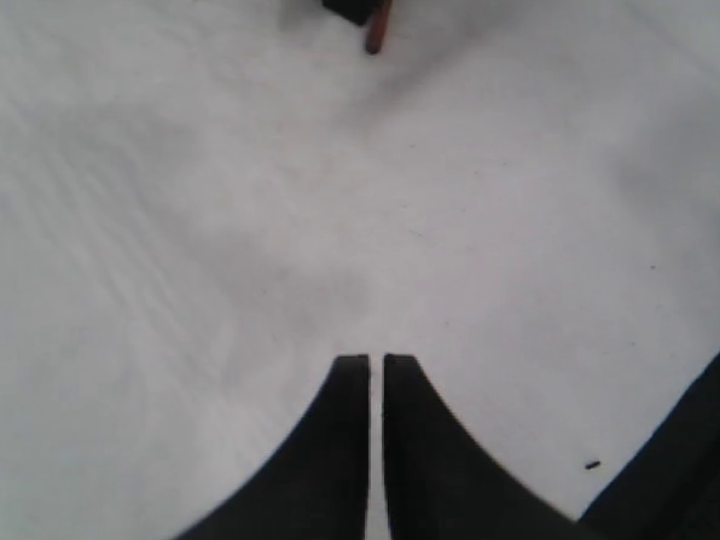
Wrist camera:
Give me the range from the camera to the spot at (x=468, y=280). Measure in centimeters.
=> 32.1 cm.
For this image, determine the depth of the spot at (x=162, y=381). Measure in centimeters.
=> Maybe 26.9 cm.
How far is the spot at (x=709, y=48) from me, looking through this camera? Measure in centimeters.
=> That's 41.9 cm.
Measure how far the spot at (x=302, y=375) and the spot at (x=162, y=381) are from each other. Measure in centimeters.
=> Best guess: 6.2 cm.
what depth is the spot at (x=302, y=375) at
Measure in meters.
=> 0.285 m or so.
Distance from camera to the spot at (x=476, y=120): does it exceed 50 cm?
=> No.
